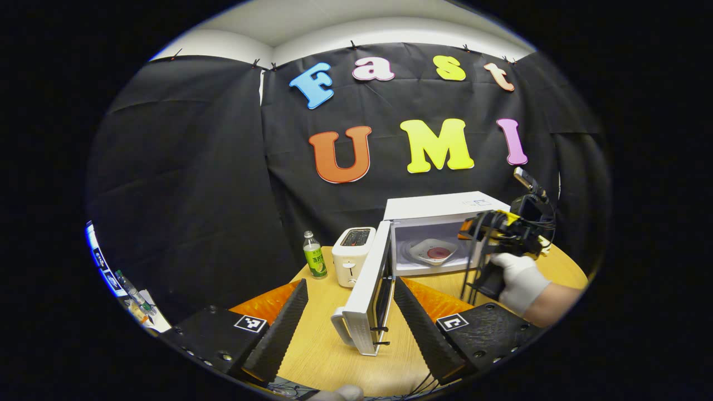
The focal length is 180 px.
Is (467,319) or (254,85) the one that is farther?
(254,85)

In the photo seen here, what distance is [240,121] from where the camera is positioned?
64.4 cm

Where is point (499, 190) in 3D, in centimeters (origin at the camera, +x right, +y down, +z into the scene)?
(74.6, -7.8, 70.1)

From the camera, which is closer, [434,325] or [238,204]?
[434,325]

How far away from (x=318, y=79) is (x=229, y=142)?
597 mm

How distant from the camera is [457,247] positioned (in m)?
0.557

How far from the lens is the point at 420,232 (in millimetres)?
675

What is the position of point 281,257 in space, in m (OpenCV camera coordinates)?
(-0.393, 0.321, 0.853)

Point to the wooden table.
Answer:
(326, 356)

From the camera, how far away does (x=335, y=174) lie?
82.7cm

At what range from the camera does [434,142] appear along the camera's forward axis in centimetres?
74.7

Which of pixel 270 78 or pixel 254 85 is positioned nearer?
pixel 254 85

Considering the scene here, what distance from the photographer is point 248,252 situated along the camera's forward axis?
2.305 ft

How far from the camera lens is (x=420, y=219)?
44.5 cm

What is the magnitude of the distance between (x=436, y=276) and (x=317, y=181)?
2.244ft

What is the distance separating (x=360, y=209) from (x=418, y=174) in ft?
1.114

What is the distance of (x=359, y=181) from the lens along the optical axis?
2.721ft

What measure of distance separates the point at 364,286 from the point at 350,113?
2.771 feet
